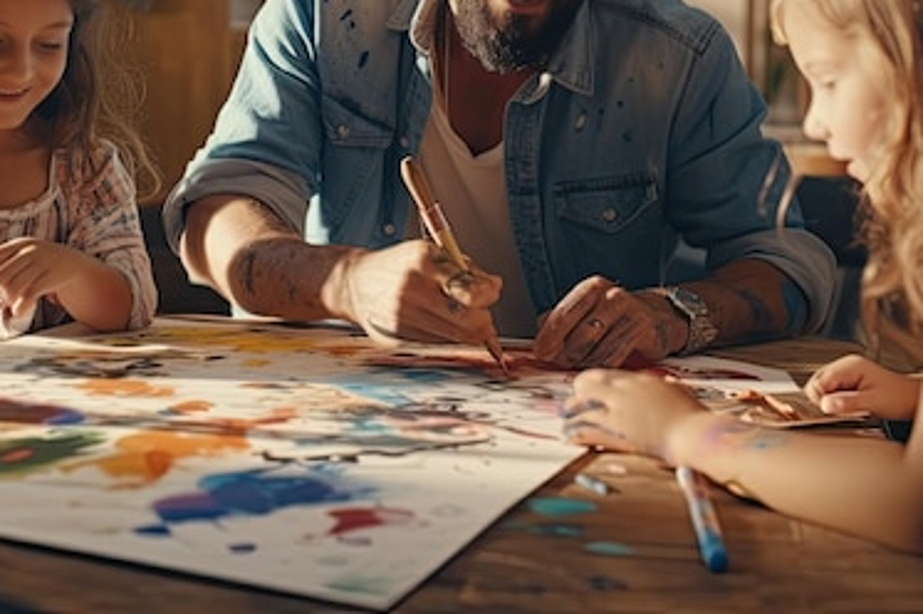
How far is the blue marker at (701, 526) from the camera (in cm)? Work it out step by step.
Edge pixels: (687, 467), (719, 573)
True size parallel to the image plane ~ 6.4 cm
Apparent size = sqrt((719 - 687)**2 + (573 - 467)**2) = 111 px
Focal length ~ 1550 px
Depth = focal length * true size / apparent size = 1550 * 6.4 / 111 = 89.4 cm
